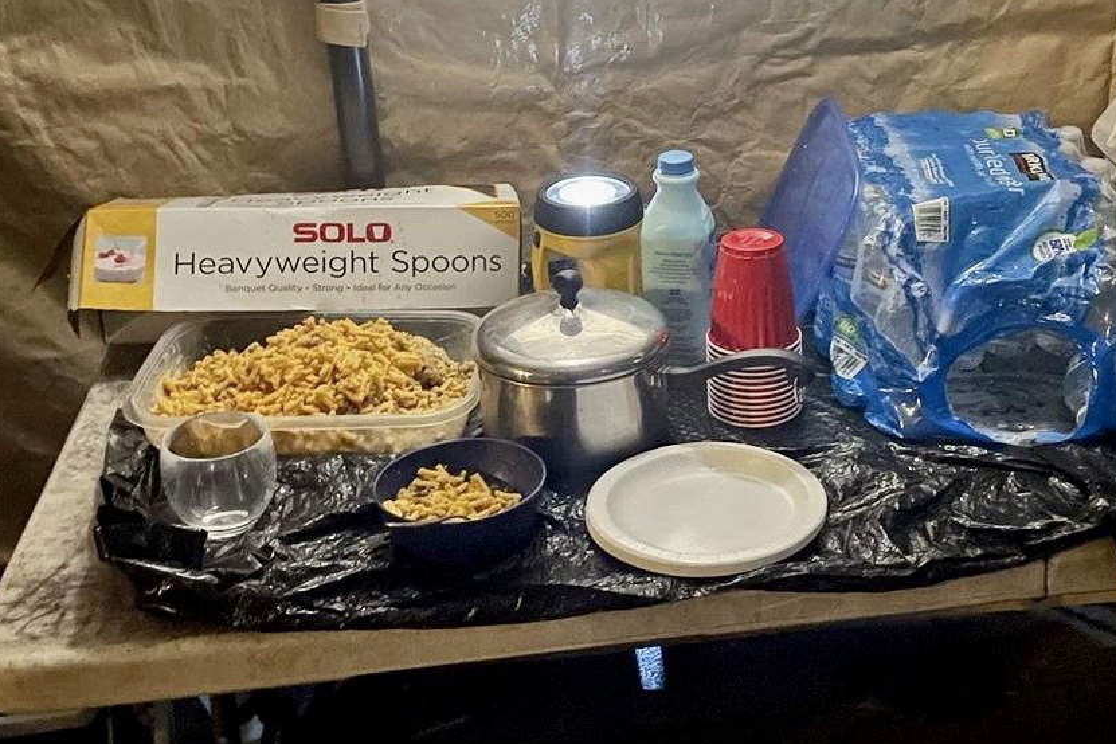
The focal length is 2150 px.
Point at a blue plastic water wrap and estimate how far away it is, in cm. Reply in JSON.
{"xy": [986, 288], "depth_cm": 206.9}
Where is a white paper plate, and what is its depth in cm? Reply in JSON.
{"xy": [705, 508], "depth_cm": 202.8}
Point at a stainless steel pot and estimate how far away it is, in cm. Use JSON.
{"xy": [588, 376], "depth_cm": 201.1}
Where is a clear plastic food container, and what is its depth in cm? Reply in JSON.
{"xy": [312, 426], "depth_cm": 207.6}
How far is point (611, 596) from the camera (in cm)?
191.0
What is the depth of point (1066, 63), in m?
2.432
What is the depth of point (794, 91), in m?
2.396
